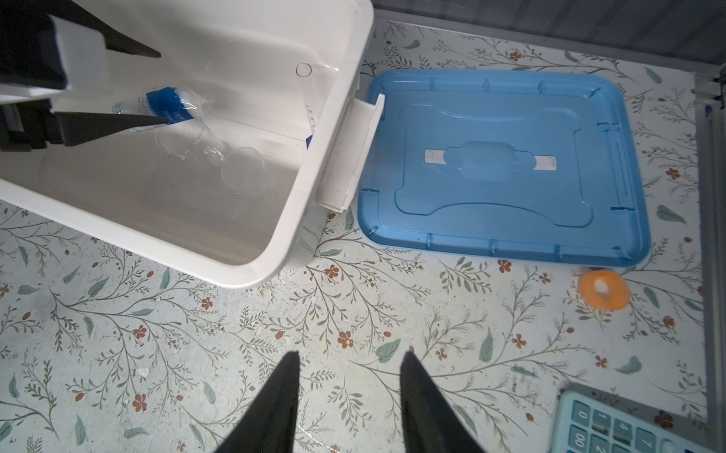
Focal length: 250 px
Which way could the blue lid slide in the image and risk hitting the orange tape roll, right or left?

right

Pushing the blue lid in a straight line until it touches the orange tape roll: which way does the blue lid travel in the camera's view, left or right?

right

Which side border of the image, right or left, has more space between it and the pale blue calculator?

left

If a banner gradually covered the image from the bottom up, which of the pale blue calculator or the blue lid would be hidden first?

the pale blue calculator

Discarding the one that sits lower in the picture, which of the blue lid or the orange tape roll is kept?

the blue lid

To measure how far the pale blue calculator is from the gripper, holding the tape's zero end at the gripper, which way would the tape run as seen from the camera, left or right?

right

